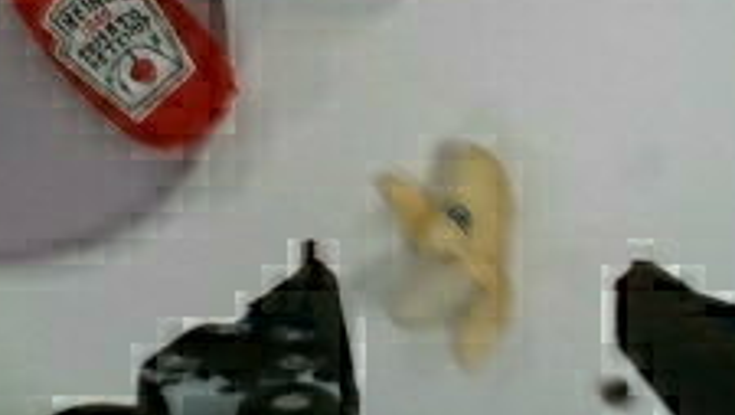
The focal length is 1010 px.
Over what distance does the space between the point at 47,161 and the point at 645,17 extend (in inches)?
13.40

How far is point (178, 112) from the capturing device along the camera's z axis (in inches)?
20.01

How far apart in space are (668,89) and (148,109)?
0.286 metres

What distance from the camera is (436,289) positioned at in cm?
56.7

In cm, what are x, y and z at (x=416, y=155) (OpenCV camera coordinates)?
(2.7, -2.9, 56.2)

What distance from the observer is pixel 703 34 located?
1.875ft

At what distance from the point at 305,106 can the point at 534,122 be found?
0.418 feet

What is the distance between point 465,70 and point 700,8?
0.135 m

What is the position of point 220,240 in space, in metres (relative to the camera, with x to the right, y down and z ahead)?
(-0.081, 0.018, 0.552)

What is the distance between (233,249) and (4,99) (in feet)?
0.492

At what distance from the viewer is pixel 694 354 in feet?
0.522

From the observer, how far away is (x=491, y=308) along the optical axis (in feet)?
1.875

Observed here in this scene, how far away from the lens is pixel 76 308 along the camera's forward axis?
0.551 meters

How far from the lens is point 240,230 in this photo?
55.3 centimetres

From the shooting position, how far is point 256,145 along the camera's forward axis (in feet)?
1.810

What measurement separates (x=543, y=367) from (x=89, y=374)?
0.251 metres

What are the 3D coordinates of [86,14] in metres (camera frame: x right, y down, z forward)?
(-0.141, -0.097, 0.493)

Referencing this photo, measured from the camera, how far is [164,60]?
1.644 ft
